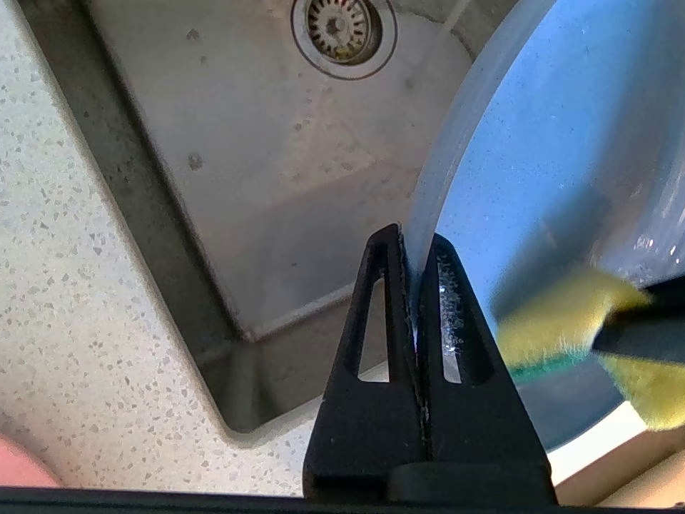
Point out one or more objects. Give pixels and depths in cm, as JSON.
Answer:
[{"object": "drain strainer", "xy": [335, 28], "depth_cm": 51.2}]

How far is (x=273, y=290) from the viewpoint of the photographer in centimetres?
48.6

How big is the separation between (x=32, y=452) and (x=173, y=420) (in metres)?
0.07

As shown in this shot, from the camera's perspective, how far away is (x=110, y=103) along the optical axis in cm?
43.2

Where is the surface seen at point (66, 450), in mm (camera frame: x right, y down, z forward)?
(-150, 105, 253)

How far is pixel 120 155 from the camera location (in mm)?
417

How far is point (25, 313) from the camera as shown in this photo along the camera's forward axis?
0.24 m

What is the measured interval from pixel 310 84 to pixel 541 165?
0.39 meters

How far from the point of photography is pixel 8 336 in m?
0.24

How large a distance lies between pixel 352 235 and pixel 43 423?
1.083 ft

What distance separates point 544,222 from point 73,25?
0.45 metres

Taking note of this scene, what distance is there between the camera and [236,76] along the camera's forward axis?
483 mm

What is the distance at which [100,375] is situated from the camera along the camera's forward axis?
0.841 feet

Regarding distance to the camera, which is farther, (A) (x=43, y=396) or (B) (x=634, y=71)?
(A) (x=43, y=396)

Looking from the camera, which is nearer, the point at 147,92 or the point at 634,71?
the point at 634,71

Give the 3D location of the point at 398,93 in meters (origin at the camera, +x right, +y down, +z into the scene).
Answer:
(0.065, -0.187, 0.529)

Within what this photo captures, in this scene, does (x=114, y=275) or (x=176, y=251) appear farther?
(x=176, y=251)

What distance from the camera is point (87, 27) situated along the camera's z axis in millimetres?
447
